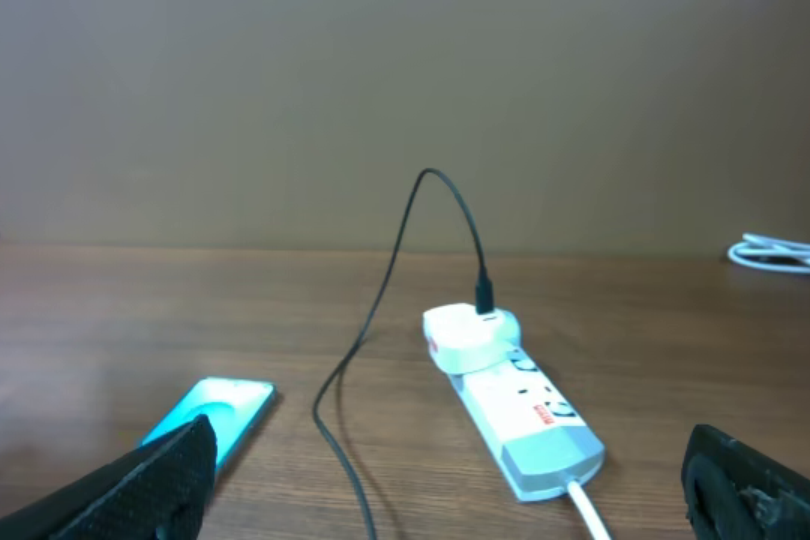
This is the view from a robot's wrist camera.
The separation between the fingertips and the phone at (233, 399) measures 33.2 cm.
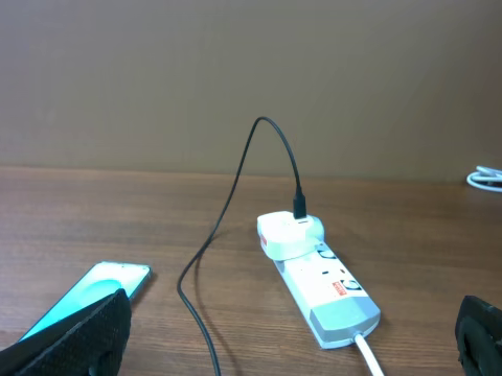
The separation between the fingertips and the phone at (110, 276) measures 34.4 cm.
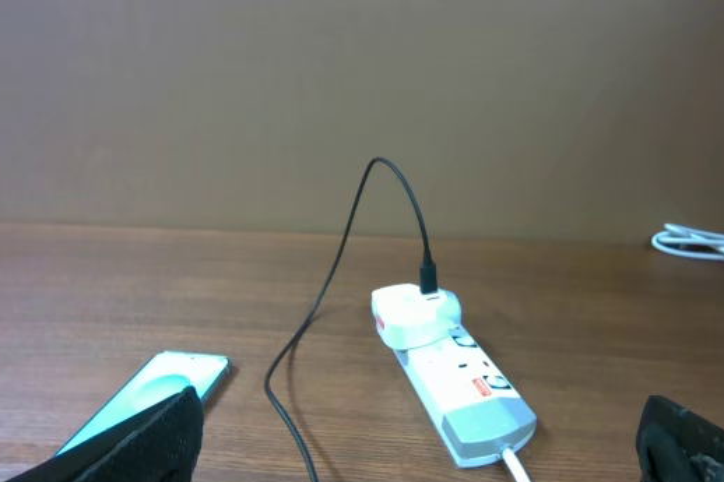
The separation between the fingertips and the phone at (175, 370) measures 34.3 cm.
